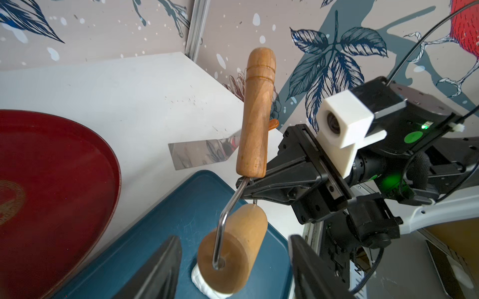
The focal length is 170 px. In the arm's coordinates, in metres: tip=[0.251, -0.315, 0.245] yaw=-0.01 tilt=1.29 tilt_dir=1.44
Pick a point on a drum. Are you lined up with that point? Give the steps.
Drum: pixel (233, 251)
Going straight down, the gripper lands at: (221, 254)
Gap right in the picture ≈ 0.007 m
Gap up in the picture ≈ 0.002 m
Picture right, in the arm's axes = (cos(yaw), sin(yaw)) = (cos(-0.01), sin(-0.01)) = (1.000, -0.010)
Picture up, in the arm's axes = (-sin(yaw), cos(yaw)) = (0.010, 1.000)
Move = gap right × picture right + gap up × picture up = 0.007 × (1.000, -0.010) + 0.002 × (0.010, 1.000) = (0.007, 0.002) m
New position = tip + move = (0.251, -0.315) + (0.007, 0.002) = (0.258, -0.313) m
Distance to move = √(0.007² + 0.002²) = 0.007 m
Lined up (within 0.02 m)? 0.007 < 0.02, so yes
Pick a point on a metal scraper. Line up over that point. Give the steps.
Metal scraper: pixel (202, 155)
Going straight down, the gripper lands at: (221, 254)
Gap right in the picture ≈ 0.003 m
Gap up in the picture ≈ 0.257 m
Picture right, in the arm's axes = (cos(yaw), sin(yaw)) = (cos(-0.01), sin(-0.01)) = (1.000, -0.010)
Picture up, in the arm's axes = (-sin(yaw), cos(yaw)) = (0.010, 1.000)
Move = gap right × picture right + gap up × picture up = 0.003 × (1.000, -0.010) + 0.257 × (0.010, 1.000) = (0.006, 0.257) m
New position = tip + move = (0.251, -0.315) + (0.006, 0.257) = (0.257, -0.058) m
Distance to move = √(0.006² + 0.257²) = 0.257 m
Lined up to begin with (within 0.02 m)? 0.257 ≥ 0.02, so no
